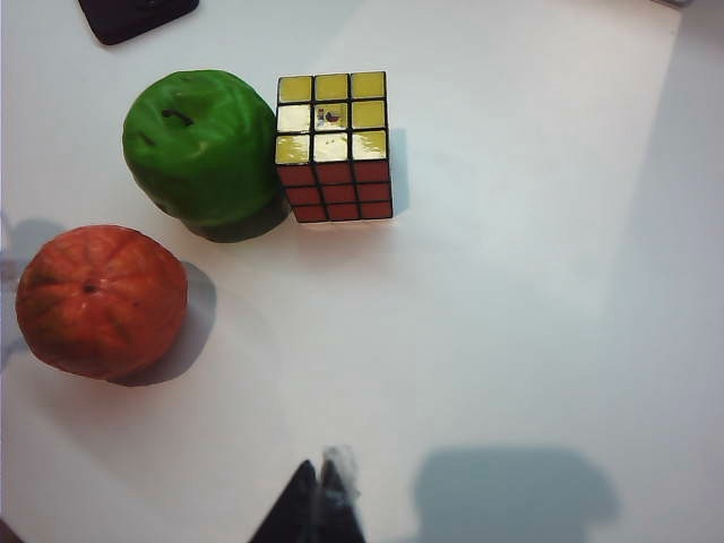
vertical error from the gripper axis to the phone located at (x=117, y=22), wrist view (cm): up by 4.0
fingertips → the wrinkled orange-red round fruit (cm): 16.7
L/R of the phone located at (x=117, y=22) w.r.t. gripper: left
